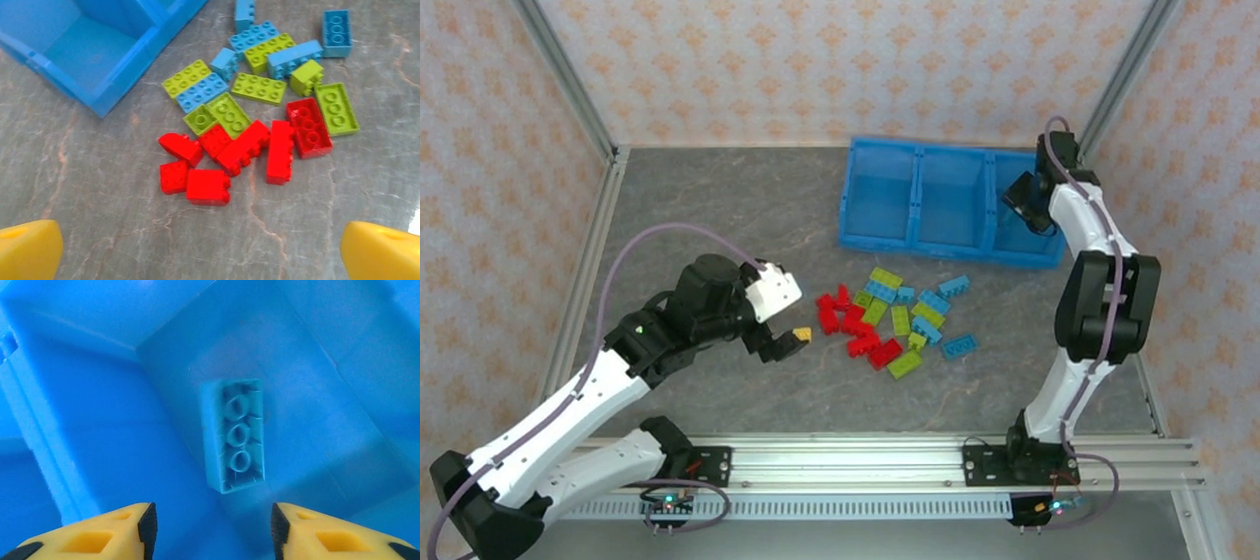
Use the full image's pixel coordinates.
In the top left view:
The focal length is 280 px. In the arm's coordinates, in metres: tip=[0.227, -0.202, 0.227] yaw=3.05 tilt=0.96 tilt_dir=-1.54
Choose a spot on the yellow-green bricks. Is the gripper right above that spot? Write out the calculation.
Yellow-green bricks: at (258, 87)
Spot straight below the gripper: (242, 266)
Error right in the image ≈ 0.037 m
Error up in the image ≈ 0.204 m
Image right, in the arm's axes = (cos(yaw), sin(yaw)) = (cos(3.05), sin(3.05)) = (-0.996, 0.091)
Image up, in the arm's axes = (-sin(yaw), cos(yaw)) = (-0.091, -0.996)
Move = error right * image right + error up * image up = 0.037 * (-0.996, 0.091) + 0.204 * (-0.091, -0.996) = (-0.055, -0.200) m
New position = tip + move = (0.227, -0.202) + (-0.055, -0.200) = (0.172, -0.402) m
Distance to move = sqrt((-0.055)^2 + (-0.200)^2) = 0.207 m
Lined up (within 0.02 m)? 0.207 >= 0.02, so no
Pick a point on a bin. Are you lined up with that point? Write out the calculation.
Bin: at (114, 93)
Spot straight below the gripper: (242, 266)
Error right in the image ≈ -0.147 m
Error up in the image ≈ 0.203 m
Image right, in the arm's axes = (cos(yaw), sin(yaw)) = (cos(3.05), sin(3.05)) = (-0.996, 0.091)
Image up, in the arm's axes = (-sin(yaw), cos(yaw)) = (-0.091, -0.996)
Move = error right * image right + error up * image up = -0.147 * (-0.996, 0.091) + 0.203 * (-0.091, -0.996) = (0.128, -0.216) m
New position = tip + move = (0.227, -0.202) + (0.128, -0.216) = (0.355, -0.418) m
Distance to move = sqrt(0.128^2 + (-0.216)^2) = 0.251 m
Lined up (within 0.02 m)? 0.251 >= 0.02, so no
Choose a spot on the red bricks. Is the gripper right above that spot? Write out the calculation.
Red bricks: at (244, 150)
Spot straight below the gripper: (242, 266)
Error right in the image ≈ 0.013 m
Error up in the image ≈ 0.111 m
Image right, in the arm's axes = (cos(yaw), sin(yaw)) = (cos(3.05), sin(3.05)) = (-0.996, 0.091)
Image up, in the arm's axes = (-sin(yaw), cos(yaw)) = (-0.091, -0.996)
Move = error right * image right + error up * image up = 0.013 * (-0.996, 0.091) + 0.111 * (-0.091, -0.996) = (-0.023, -0.109) m
New position = tip + move = (0.227, -0.202) + (-0.023, -0.109) = (0.204, -0.311) m
Distance to move = sqrt((-0.023)^2 + (-0.109)^2) = 0.111 m
Lined up (within 0.02 m)? 0.111 >= 0.02, so no
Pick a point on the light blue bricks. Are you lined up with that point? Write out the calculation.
Light blue bricks: at (280, 55)
Spot straight below the gripper: (242, 266)
Error right in the image ≈ 0.068 m
Error up in the image ≈ 0.233 m
Image right, in the arm's axes = (cos(yaw), sin(yaw)) = (cos(3.05), sin(3.05)) = (-0.996, 0.091)
Image up, in the arm's axes = (-sin(yaw), cos(yaw)) = (-0.091, -0.996)
Move = error right * image right + error up * image up = 0.068 * (-0.996, 0.091) + 0.233 * (-0.091, -0.996) = (-0.089, -0.226) m
New position = tip + move = (0.227, -0.202) + (-0.089, -0.226) = (0.138, -0.428) m
Distance to move = sqrt((-0.089)^2 + (-0.226)^2) = 0.243 m
Lined up (within 0.02 m)? 0.243 >= 0.02, so no
